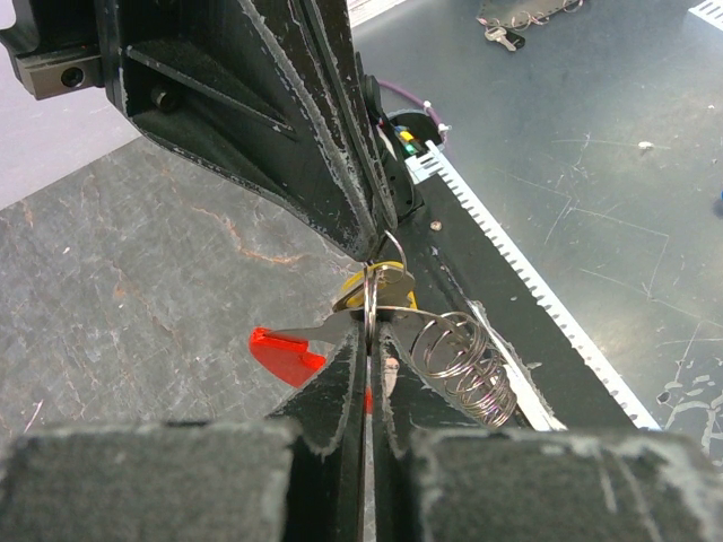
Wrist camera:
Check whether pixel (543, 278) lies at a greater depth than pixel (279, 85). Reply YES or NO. YES
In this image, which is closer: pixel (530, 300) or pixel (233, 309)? pixel (530, 300)
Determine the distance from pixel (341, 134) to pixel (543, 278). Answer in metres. 0.361
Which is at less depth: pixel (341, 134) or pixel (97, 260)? pixel (341, 134)
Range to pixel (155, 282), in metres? 0.561
